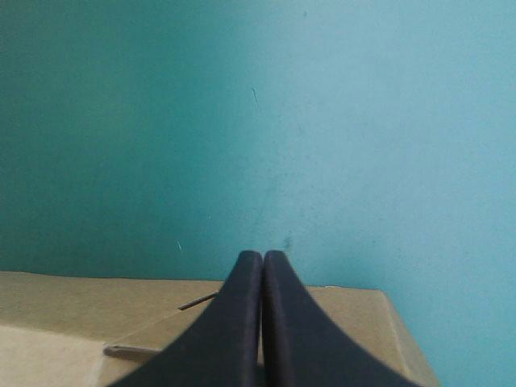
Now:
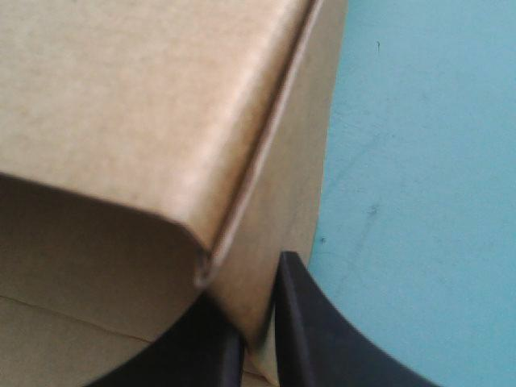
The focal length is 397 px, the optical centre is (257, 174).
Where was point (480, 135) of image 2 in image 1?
[348, 151]
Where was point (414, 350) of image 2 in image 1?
hidden
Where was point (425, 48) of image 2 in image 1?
[290, 82]
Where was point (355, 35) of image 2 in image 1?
[232, 87]
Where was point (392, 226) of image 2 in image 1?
[303, 251]
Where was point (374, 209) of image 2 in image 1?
[287, 241]
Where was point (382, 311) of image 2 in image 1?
hidden
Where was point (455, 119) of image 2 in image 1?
[327, 143]
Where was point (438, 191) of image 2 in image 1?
[328, 211]
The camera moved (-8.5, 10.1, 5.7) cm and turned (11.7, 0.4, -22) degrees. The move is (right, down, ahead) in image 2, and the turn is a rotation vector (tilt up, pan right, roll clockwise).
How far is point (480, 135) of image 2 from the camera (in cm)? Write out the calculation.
Same point in image 1: (348, 151)
Lens distortion: small
Corrected for the turn = (348, 151) rotated by (-11.7, -0.4, 22) degrees = (333, 267)
Parallax in x = 333 − 480 = -147 px
Pixels from centre = 333 − 257 = 76 px
Depth = (focal length × move right − pixels from centre × move ahead) ÷ parallax = (397 × (-8.5) − 76 × 5.7) ÷ (-147) = (-3374.5 − 433.2) ÷ (-147) = -3807.7 ÷ (-147) = 25.9 cm
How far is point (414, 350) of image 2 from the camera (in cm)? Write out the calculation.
Same point in image 1: hidden, so can't triangulate
Depth by eye ≈ 21.3 cm
